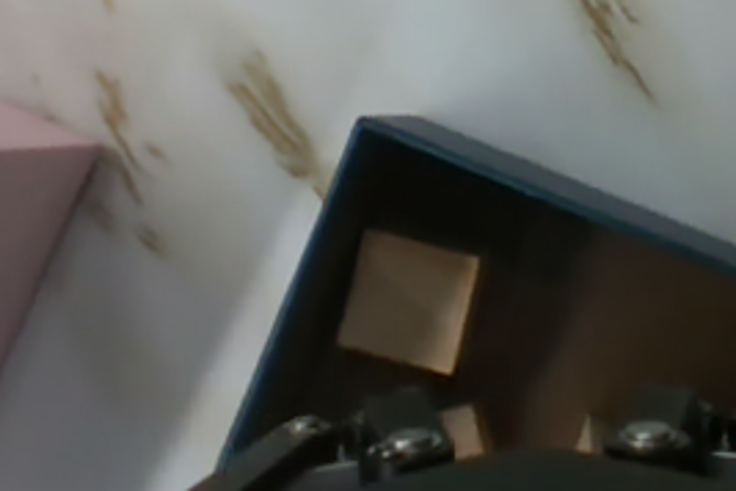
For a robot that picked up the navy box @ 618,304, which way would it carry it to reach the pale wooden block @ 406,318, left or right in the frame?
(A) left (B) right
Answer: A
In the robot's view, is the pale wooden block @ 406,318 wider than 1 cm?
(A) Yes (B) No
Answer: A
